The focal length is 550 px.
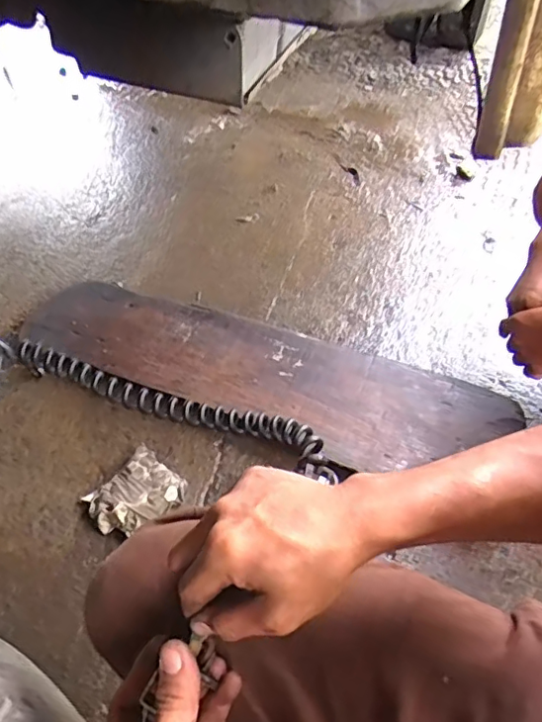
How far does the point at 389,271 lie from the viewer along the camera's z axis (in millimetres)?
1373

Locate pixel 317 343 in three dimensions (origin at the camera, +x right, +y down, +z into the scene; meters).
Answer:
(0.093, -0.034, 1.090)

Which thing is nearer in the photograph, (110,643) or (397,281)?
(110,643)

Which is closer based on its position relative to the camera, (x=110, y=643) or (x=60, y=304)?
(x=110, y=643)

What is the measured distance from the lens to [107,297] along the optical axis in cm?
115.1

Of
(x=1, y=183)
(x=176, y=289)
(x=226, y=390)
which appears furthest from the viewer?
(x=1, y=183)

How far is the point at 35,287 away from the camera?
1.246 metres

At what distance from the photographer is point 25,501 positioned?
2.802ft

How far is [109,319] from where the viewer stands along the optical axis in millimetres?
1108

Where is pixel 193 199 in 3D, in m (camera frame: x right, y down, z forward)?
(-0.221, -0.461, 1.574)

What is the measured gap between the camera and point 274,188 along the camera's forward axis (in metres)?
1.660

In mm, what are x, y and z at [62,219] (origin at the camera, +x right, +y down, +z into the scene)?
(-552, -377, 1464)

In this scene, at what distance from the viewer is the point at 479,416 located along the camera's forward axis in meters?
0.963

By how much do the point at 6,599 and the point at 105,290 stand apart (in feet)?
2.078

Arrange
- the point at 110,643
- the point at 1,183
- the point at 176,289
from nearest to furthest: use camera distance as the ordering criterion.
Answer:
the point at 110,643 → the point at 176,289 → the point at 1,183

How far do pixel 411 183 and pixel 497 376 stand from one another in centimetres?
90.1

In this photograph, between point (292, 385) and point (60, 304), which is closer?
point (292, 385)

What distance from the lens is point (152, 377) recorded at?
1.002 metres

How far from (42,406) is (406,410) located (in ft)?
2.128

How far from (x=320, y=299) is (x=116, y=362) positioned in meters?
0.494

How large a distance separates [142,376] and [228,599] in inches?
28.28

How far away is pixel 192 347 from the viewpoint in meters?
1.057

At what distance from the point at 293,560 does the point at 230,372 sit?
71.5cm
